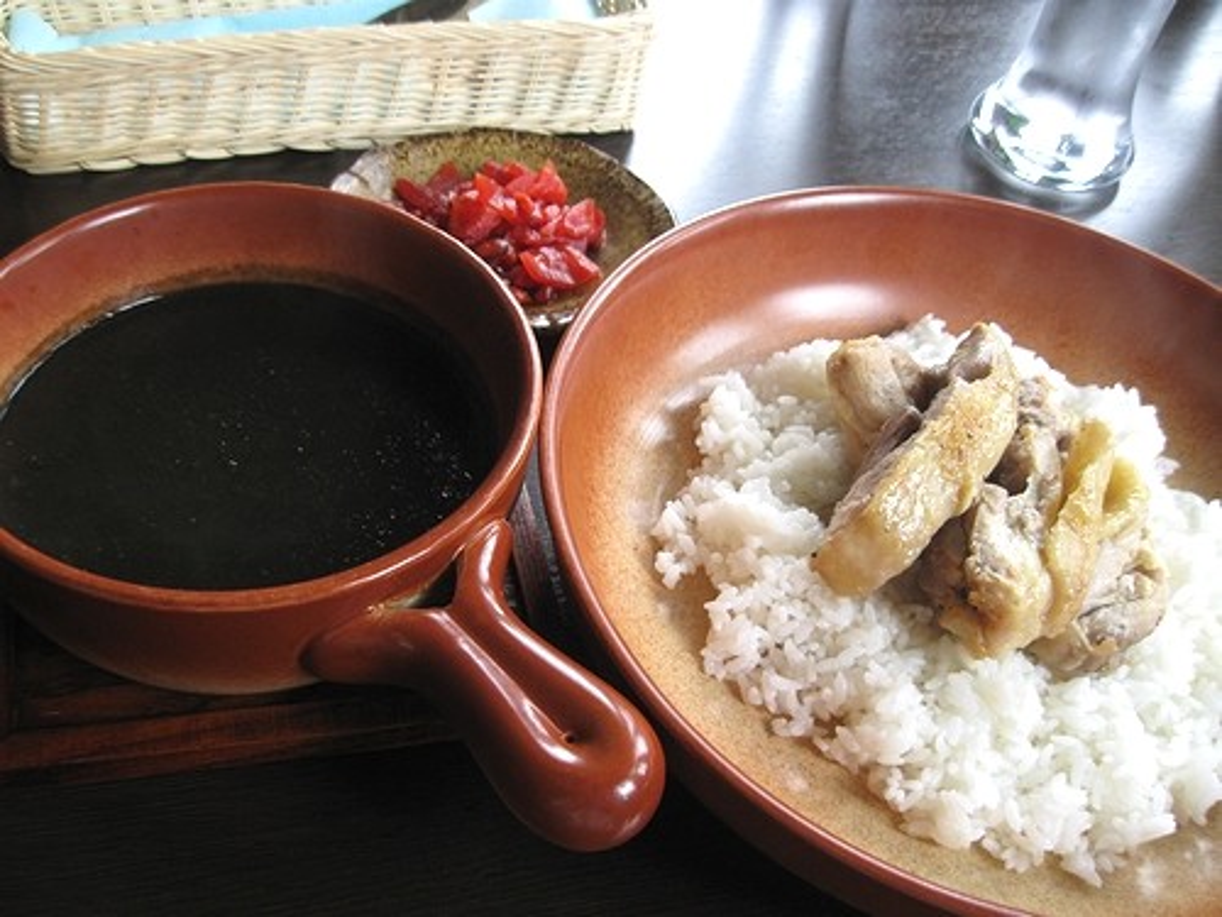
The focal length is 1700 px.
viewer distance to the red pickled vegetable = 59 cm.
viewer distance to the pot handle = 36 cm.
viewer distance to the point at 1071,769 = 44 cm.
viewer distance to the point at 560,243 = 59 cm.
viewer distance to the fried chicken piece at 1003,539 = 44 cm.
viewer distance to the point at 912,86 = 77 cm.
